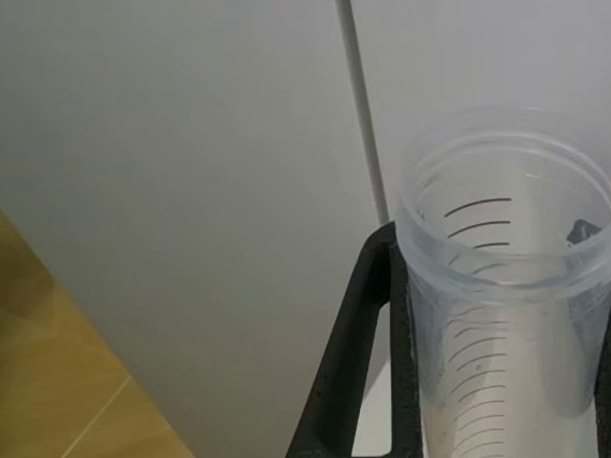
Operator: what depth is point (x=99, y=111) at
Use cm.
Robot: That's 47.0 cm.
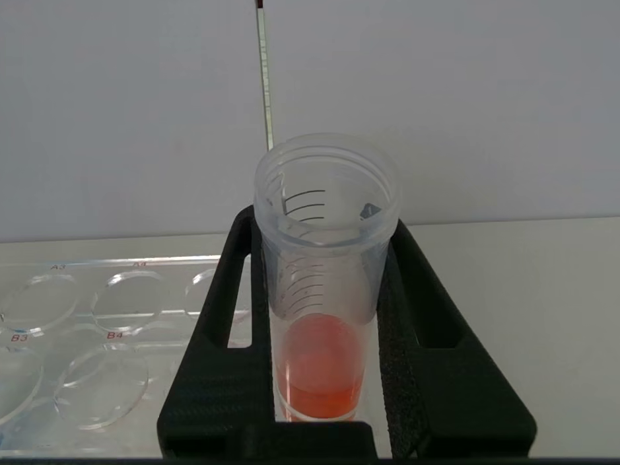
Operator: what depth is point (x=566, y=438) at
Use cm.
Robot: That's 21.5 cm.
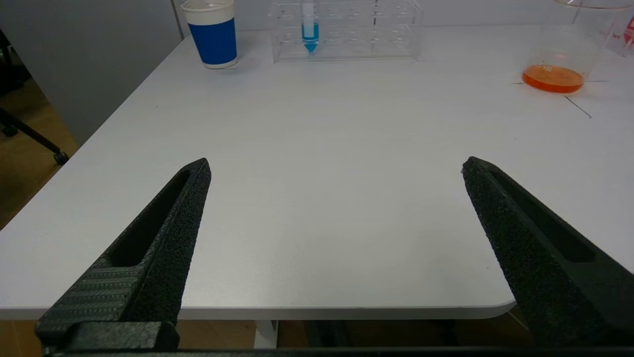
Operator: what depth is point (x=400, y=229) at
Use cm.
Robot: That's 26.9 cm.
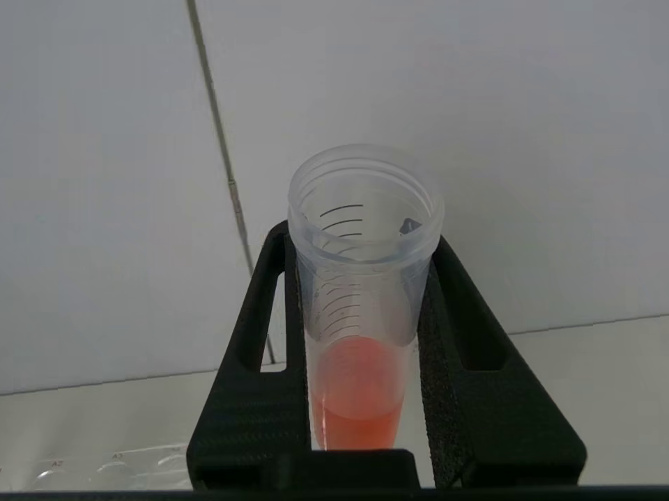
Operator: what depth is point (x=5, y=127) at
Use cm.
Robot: That's 23.7 cm.
